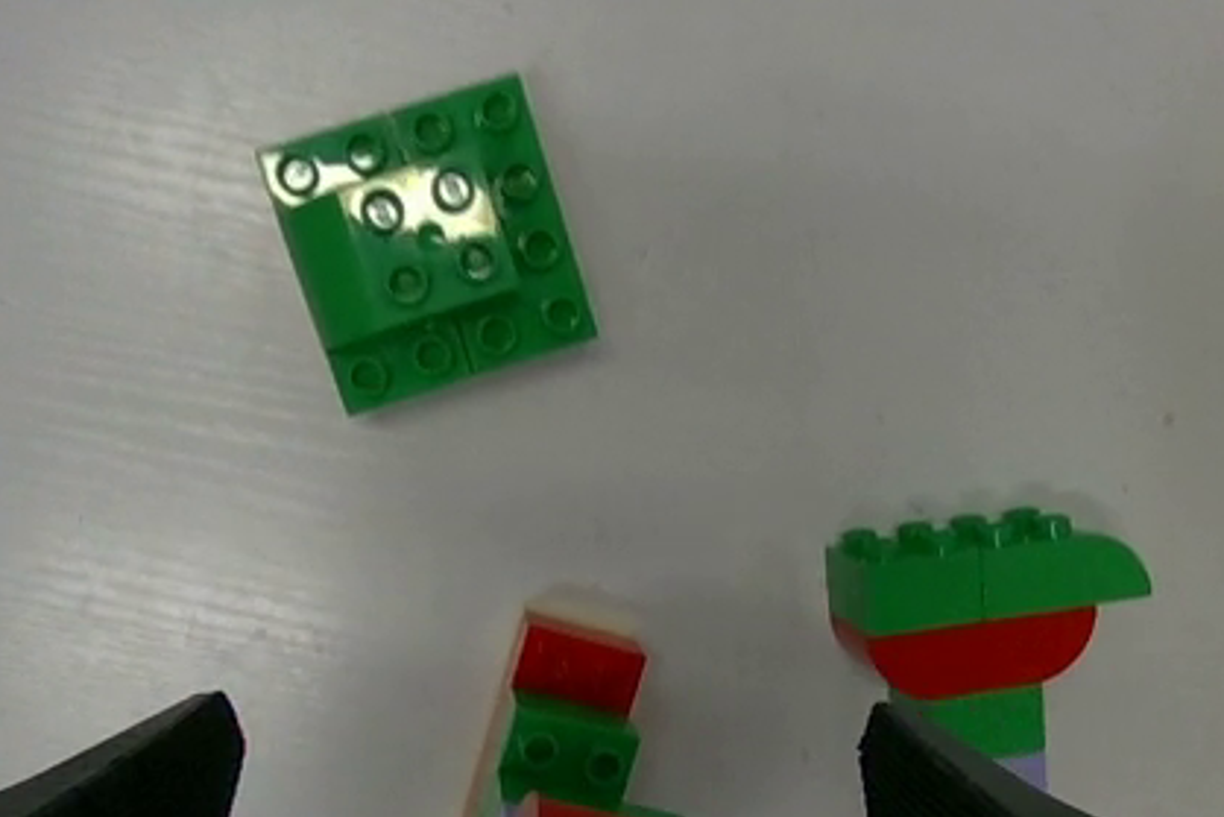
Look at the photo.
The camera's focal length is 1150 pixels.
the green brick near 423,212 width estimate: 6.2 cm
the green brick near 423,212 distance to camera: 25.3 cm
